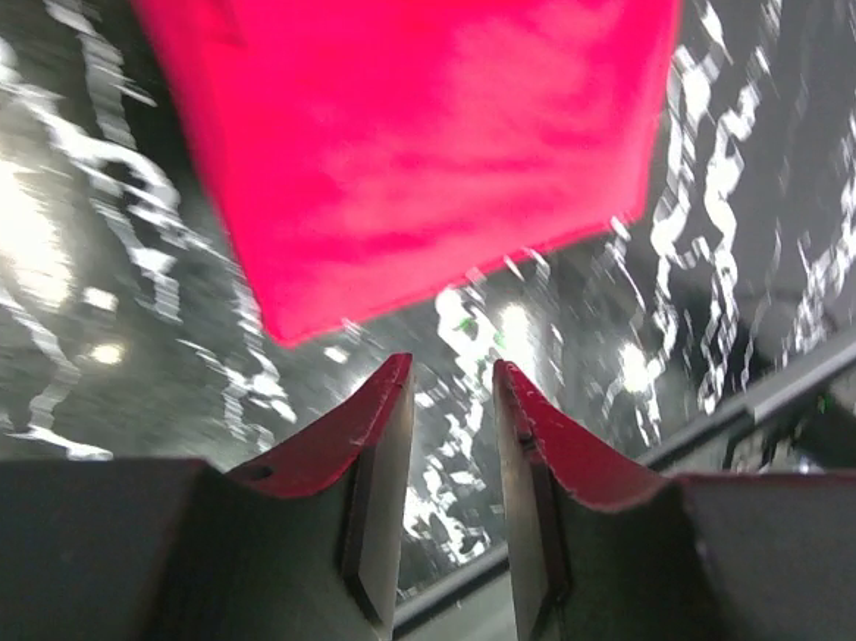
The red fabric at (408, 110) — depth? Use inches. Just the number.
7.6
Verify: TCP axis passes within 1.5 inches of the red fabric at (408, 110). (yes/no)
yes
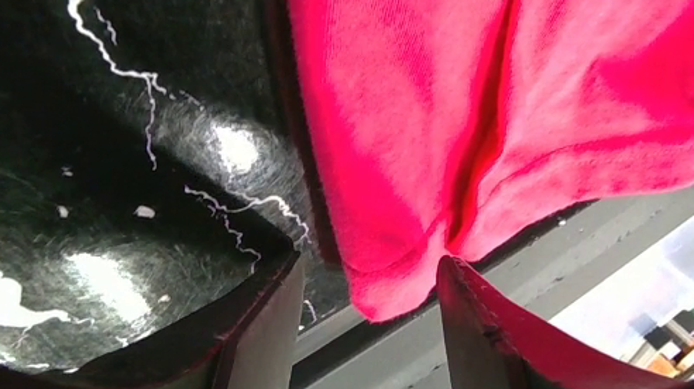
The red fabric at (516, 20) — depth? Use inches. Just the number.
4.9
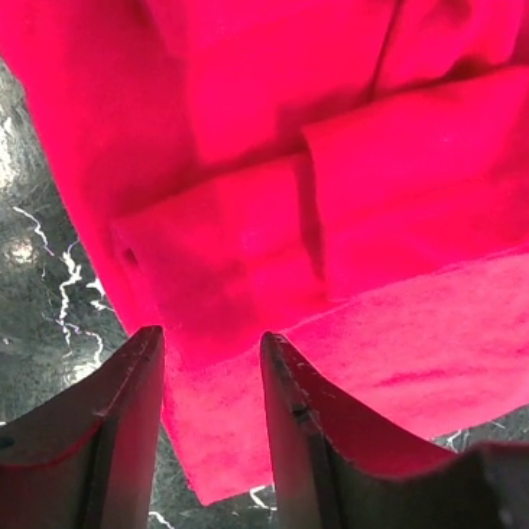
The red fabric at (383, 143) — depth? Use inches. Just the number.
5.9
